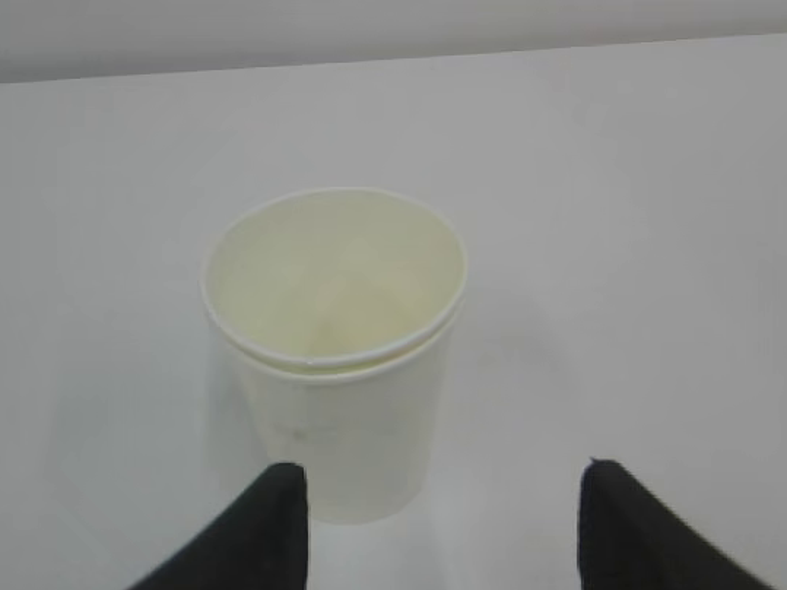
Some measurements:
- What is the lateral distance, with direction, from the gripper tips to the paper cup at (335, 285)? Reply in plain English.
- Roughly 3.4 cm to the left for the paper cup at (335, 285).
- How far should the end effector advance along its axis to be level with the paper cup at (335, 285)? Tell me briefly.
- Roughly 12.0 cm.
- In the gripper frame, where vertically is the paper cup at (335, 285) compared with the gripper's line of pointing? Tell me briefly.
- Just 0.2 cm up.
